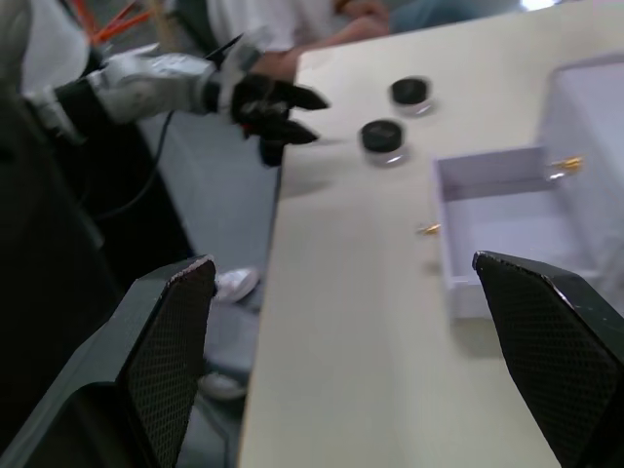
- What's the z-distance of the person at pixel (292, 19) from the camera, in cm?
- Approximately 89.1 centimeters.
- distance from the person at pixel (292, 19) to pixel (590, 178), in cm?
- Approximately 82.2 centimeters.
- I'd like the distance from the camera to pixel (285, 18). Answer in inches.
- Approximately 34.7 inches.
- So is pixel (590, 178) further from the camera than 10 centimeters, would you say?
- Yes.
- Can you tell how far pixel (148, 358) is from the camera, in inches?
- Approximately 2.5 inches.
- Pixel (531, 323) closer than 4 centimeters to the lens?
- No.
